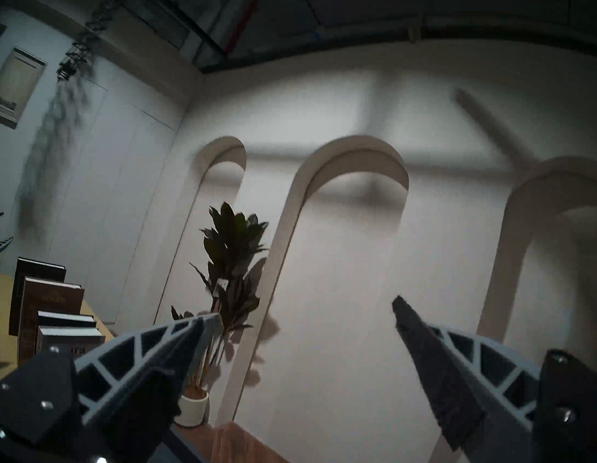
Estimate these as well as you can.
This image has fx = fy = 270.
A string stretched from pixel 292,6 to pixel 175,101 would measure 2.44 meters.
A string stretched from pixel 521,348 to pixel 497,115 would measure 1.24 meters.
A string stretched from pixel 361,164 to pixel 354,400 would measure 1.48 meters.
Of the two, pixel 361,164 and pixel 497,115, the farther is pixel 361,164.
The distance between the lens and pixel 175,101 is 2.70 meters.
